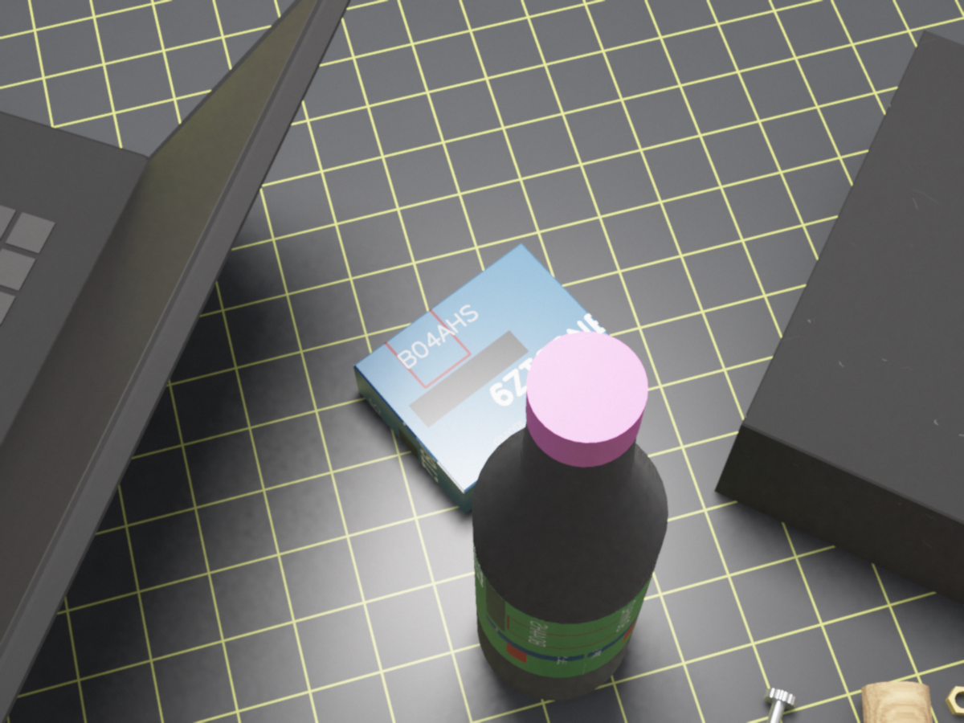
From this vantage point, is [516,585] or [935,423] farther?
[935,423]

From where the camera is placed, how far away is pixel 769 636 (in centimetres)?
57.1

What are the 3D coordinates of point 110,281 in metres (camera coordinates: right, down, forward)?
(-0.139, -0.030, 0.550)

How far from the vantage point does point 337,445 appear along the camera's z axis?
606 millimetres

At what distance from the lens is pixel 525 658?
0.509 metres

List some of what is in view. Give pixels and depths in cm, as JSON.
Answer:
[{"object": "box", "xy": [470, 367], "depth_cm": 59.1}]

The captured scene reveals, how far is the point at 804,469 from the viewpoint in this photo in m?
0.537

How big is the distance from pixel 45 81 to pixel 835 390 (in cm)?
38.9

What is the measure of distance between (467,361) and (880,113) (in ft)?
0.767

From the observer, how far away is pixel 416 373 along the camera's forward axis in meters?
0.590

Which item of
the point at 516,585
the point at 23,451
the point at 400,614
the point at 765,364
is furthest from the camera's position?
the point at 765,364

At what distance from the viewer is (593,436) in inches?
14.10

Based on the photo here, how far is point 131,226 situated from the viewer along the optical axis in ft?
1.901

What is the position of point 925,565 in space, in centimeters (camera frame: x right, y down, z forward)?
(16.9, 7.7, 55.9)

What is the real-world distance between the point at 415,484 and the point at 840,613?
0.576 feet

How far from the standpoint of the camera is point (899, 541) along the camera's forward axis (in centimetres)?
55.1

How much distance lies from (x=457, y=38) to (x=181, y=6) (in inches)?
5.24

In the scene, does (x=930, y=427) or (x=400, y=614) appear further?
(x=400, y=614)
